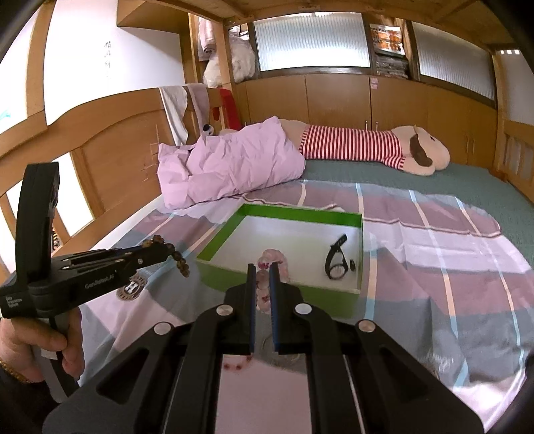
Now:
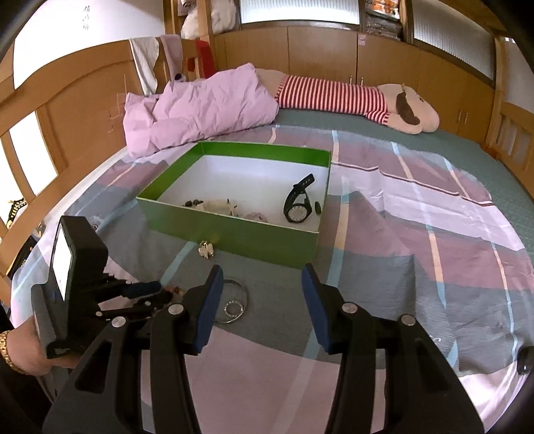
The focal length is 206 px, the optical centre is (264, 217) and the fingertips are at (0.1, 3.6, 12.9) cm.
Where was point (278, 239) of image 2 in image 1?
[327, 298]
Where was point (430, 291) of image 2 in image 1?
[444, 324]
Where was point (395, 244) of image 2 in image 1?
[415, 290]
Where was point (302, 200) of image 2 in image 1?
[340, 260]
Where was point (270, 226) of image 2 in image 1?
[321, 289]
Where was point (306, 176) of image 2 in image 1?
[340, 237]
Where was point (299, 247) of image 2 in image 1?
[345, 304]
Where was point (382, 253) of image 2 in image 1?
[405, 298]
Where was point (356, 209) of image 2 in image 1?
[383, 263]
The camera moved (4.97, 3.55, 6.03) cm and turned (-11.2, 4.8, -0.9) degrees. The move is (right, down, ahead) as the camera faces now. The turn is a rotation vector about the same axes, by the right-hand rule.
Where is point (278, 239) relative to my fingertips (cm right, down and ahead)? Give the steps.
Match in image 1: (327, 298)
Lens distortion: too large to triangulate
Estimated depth ~ 22.6 cm
Right of the camera = (x - centre x) * depth / focal length = (278 - 264) * 22.6 / 206 = 1.5 cm
Down from the camera = (y - centre y) * depth / focal length = (239 - 217) * 22.6 / 206 = 2.4 cm
Offset = (right, down, depth) - fingertips = (1.5, 2.4, 22.6) - (0.1, 3.6, 12.9) = (1.4, -1.2, 9.7) cm
Would the fingertips close on that exact spot? no
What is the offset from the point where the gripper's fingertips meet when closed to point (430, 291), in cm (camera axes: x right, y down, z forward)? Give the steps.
Match in image 1: (444, 324)
Lens distortion: too large to triangulate
Estimated depth ~ 17.4 cm
Right of the camera ~ 19.9 cm
Down from the camera ~ 8.9 cm
Offset = (right, down, depth) - fingertips = (19.9, 8.9, 17.4) - (0.1, 3.6, 12.9) = (19.8, 5.3, 4.5) cm
Would the fingertips close on that exact spot? no
